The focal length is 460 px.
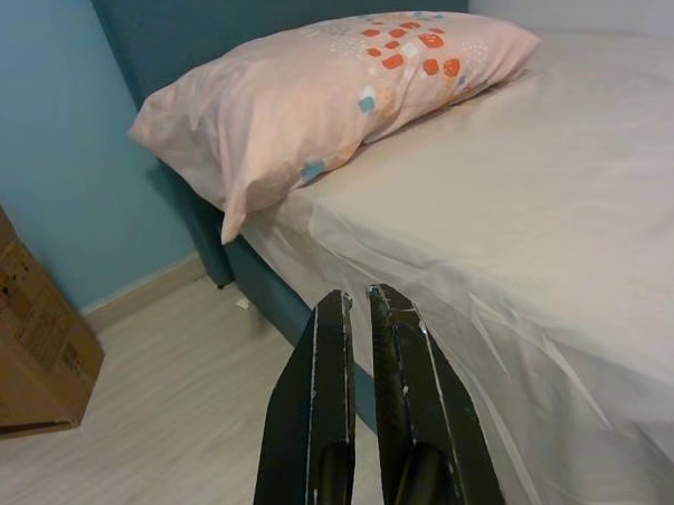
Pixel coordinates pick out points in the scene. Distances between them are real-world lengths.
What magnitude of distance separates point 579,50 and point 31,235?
112.5cm

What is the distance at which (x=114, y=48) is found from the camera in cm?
77.2

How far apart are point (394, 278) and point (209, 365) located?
0.569 m

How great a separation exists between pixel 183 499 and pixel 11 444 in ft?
1.267

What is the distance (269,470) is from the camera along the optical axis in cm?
6.5

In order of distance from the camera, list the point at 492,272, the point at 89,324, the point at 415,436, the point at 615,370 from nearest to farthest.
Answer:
1. the point at 415,436
2. the point at 615,370
3. the point at 492,272
4. the point at 89,324

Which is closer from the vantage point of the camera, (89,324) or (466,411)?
(466,411)

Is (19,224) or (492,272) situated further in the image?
(19,224)

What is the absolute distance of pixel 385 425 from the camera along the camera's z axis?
0.249 feet

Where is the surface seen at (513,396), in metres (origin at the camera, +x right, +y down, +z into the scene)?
(0.153, 0.124, 0.391)

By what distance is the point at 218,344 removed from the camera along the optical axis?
37.42 inches

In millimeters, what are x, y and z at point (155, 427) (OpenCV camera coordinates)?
(-335, 323, 828)

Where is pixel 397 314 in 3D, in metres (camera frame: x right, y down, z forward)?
(0.012, 0.012, 0.088)

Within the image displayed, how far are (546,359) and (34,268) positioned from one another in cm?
82.5

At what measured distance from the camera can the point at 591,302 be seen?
1.183ft

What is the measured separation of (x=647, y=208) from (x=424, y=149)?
0.937 feet

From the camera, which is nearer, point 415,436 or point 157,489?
point 415,436

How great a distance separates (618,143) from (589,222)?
186mm

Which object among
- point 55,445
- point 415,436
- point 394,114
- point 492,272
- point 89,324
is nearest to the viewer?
point 415,436

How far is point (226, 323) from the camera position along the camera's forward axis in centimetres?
99.2

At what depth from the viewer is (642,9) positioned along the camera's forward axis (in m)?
0.915

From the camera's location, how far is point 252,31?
84.1 cm

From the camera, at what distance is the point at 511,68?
2.626 ft
